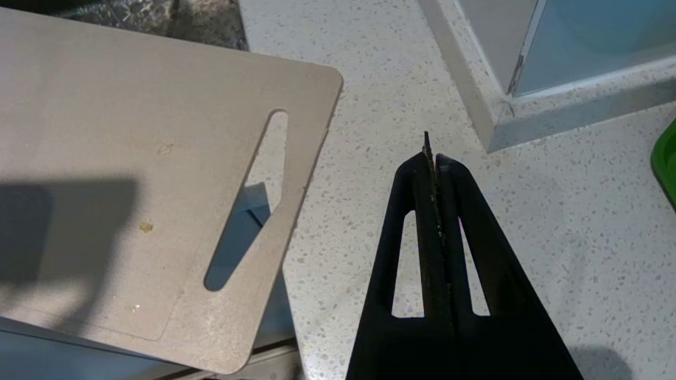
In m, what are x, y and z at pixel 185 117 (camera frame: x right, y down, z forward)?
(-0.123, -0.059, 0.398)

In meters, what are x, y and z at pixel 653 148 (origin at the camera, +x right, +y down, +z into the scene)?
(0.246, -0.032, 0.342)

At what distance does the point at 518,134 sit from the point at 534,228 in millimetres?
72

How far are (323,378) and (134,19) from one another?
65.2cm

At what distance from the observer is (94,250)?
0.359 metres

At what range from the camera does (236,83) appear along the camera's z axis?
40.8 centimetres

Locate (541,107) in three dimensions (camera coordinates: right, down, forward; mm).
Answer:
(148, -60, 330)

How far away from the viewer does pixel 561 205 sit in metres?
0.339

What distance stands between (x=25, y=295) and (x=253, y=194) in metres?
0.168

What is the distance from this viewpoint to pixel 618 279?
0.312 metres

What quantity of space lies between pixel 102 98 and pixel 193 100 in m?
0.076

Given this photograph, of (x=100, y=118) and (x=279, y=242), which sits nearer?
(x=279, y=242)

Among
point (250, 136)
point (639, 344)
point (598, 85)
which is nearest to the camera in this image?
point (639, 344)

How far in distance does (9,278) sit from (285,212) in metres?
0.197

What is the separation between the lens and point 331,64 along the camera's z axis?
41.2cm

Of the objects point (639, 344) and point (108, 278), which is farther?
point (108, 278)

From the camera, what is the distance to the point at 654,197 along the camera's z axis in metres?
0.332

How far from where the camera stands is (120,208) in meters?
0.370

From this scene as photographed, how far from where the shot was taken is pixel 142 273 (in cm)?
34.8

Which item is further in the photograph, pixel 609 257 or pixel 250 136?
pixel 250 136

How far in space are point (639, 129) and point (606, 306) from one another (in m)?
0.151

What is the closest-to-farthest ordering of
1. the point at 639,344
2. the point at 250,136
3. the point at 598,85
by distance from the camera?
the point at 639,344
the point at 598,85
the point at 250,136

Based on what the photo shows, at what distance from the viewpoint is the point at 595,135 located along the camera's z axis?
14.10 inches
